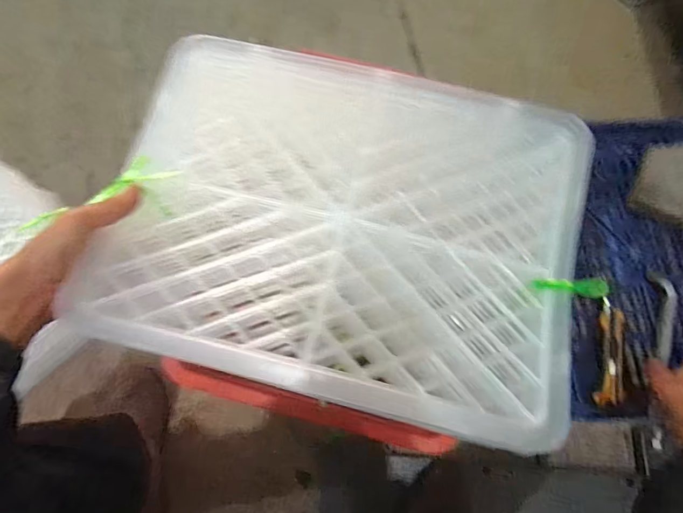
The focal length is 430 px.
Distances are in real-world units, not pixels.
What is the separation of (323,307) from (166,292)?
0.453 feet

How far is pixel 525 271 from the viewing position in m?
0.391

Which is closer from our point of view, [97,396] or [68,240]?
[68,240]

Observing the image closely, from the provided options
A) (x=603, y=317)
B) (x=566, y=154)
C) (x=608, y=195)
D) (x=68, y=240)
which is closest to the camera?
(x=68, y=240)

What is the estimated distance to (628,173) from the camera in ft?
2.306

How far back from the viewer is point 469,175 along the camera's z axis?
0.422 meters

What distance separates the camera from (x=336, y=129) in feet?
1.358

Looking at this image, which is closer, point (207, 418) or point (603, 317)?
point (603, 317)

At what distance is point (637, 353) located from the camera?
594 mm

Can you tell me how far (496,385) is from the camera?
35.1cm

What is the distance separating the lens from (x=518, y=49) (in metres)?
0.932

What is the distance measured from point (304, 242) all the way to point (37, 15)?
3.623ft

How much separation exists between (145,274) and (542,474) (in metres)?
0.710

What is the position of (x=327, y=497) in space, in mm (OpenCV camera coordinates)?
(-22, 388, 687)

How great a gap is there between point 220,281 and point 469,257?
229 mm

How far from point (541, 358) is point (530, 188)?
0.163 metres

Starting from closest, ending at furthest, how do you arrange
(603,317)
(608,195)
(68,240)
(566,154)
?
(68,240), (566,154), (603,317), (608,195)

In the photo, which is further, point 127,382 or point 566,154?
point 127,382

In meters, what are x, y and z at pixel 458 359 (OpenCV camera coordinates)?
(0.099, 0.087, 0.360)

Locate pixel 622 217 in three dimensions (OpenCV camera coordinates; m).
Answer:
(0.447, -0.062, 0.679)

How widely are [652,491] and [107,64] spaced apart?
1.115m

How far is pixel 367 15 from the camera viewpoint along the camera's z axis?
3.202 feet

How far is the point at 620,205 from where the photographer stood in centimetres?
68.6
